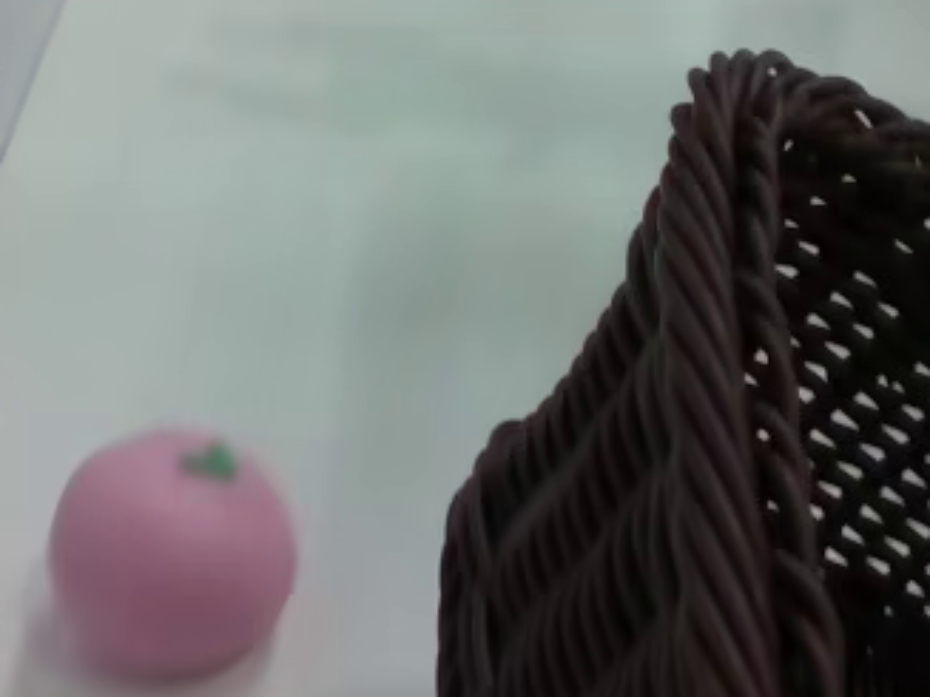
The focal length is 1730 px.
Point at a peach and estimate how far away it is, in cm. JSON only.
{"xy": [174, 550], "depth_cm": 43.2}
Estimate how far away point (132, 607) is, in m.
0.44
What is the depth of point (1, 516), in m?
0.51
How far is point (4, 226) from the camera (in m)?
0.62
